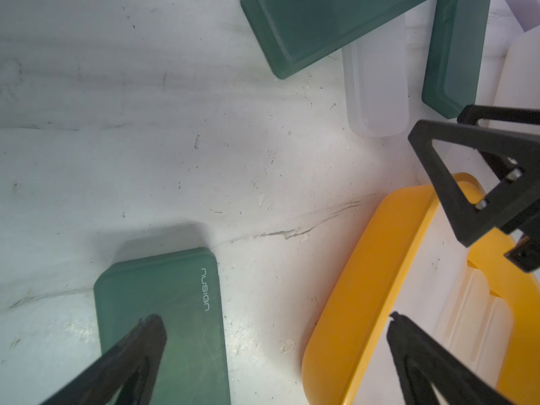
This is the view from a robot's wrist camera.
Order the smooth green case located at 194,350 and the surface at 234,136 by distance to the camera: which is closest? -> The smooth green case located at 194,350.
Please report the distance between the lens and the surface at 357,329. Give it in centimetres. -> About 16.5 cm.
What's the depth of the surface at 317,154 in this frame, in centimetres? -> About 21.5 cm.
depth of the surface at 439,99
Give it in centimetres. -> About 26.0 cm.
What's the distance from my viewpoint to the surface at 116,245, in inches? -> About 6.1 in.
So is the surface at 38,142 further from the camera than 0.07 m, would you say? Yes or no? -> Yes.
